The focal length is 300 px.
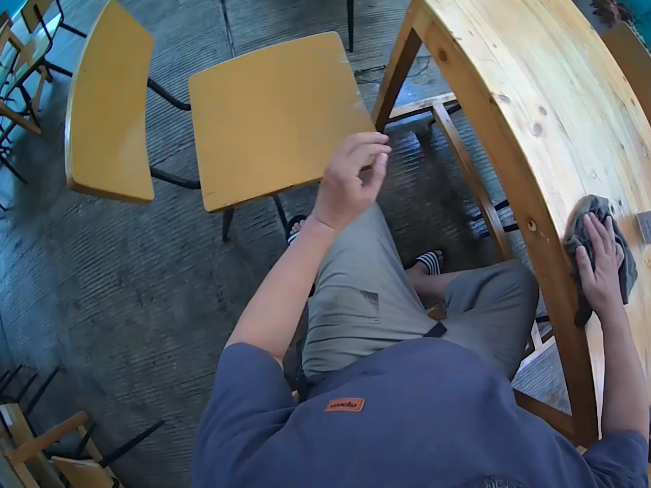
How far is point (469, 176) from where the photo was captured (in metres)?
0.98

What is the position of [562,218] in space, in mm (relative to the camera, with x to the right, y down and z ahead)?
(363, -36, 354)

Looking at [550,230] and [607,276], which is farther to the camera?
[550,230]

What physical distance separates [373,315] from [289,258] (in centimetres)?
18.0

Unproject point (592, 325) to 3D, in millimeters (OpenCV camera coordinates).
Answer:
(423, 145, 324)

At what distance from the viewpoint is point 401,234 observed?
42.28 inches

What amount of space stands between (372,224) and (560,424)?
2.484 feet

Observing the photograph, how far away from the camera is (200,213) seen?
3.504 feet

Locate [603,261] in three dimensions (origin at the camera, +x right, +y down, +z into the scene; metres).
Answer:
(0.415, 0.034, 0.304)

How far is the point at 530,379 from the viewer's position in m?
1.03

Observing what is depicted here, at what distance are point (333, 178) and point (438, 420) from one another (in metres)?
0.31

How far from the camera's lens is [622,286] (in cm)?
30.4

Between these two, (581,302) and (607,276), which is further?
(581,302)

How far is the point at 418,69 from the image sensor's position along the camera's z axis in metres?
1.17

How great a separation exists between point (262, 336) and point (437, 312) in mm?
405

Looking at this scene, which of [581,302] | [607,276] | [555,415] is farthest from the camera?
[555,415]

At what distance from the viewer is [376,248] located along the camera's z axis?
0.56 meters

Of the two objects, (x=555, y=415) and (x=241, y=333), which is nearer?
(x=241, y=333)

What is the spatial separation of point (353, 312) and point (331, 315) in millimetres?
40

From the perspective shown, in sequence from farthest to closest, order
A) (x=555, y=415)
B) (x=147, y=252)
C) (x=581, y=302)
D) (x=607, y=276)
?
(x=147, y=252)
(x=555, y=415)
(x=581, y=302)
(x=607, y=276)

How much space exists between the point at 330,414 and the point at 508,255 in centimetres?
96.1

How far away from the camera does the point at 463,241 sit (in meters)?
1.07

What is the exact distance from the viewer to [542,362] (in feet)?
3.40
